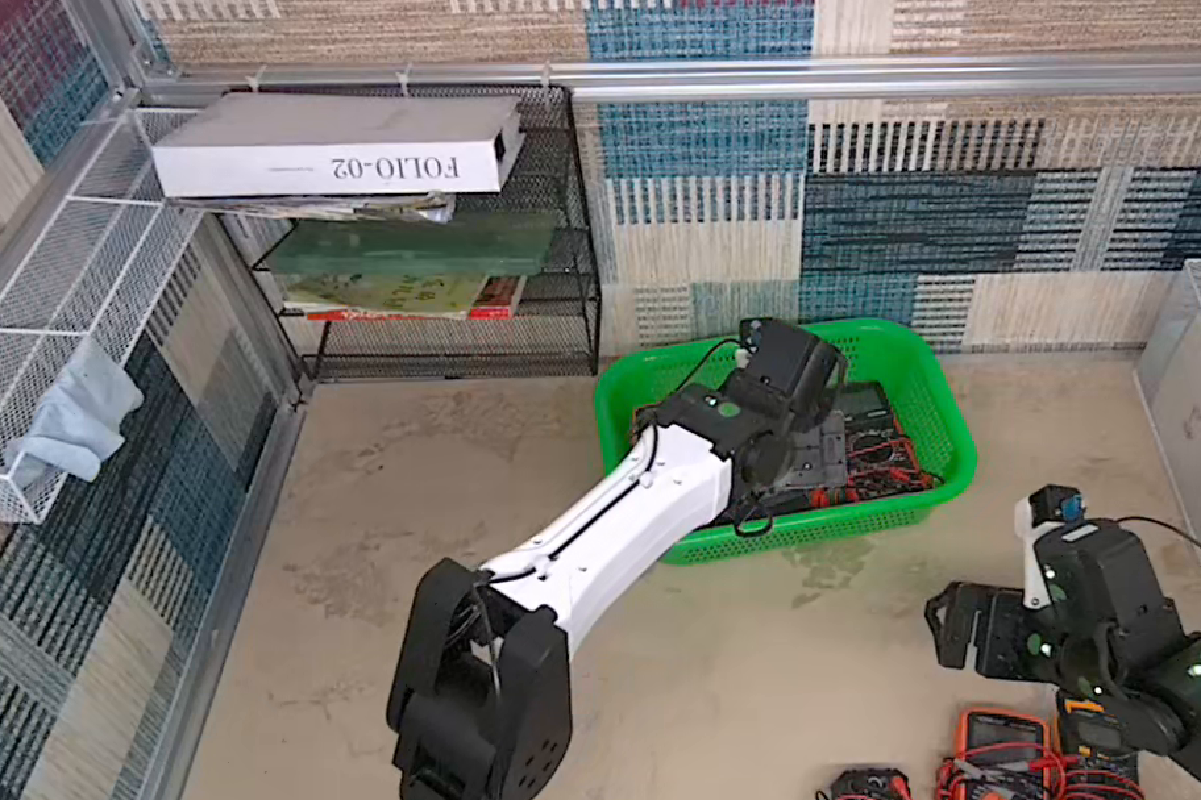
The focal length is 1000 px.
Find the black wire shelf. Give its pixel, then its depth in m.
(391, 233), 1.015 m
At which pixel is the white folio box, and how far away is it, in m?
(221, 137), 0.849 m
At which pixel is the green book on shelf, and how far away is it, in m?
(324, 251), 0.983 m
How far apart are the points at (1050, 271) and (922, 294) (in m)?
0.151
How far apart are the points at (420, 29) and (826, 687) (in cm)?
72.8
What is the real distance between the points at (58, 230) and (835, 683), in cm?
77.3
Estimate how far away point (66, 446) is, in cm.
66.8
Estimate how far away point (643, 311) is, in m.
1.213
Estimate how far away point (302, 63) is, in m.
0.947
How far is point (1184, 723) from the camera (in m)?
0.574
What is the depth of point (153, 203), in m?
0.817
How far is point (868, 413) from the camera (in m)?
1.136
